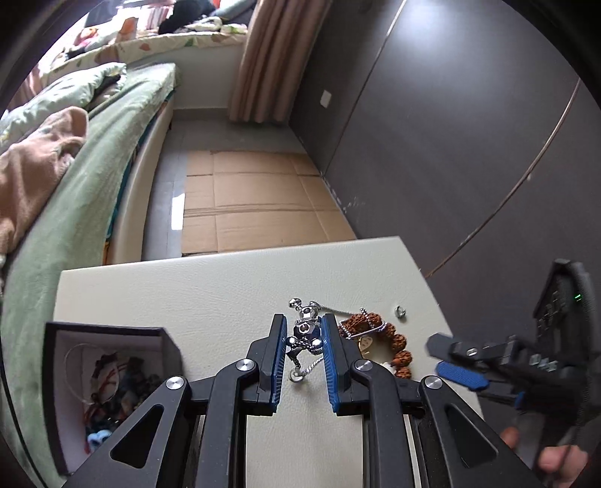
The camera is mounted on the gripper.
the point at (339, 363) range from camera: 7.9cm
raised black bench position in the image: no raised black bench in view
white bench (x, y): (169, 297)
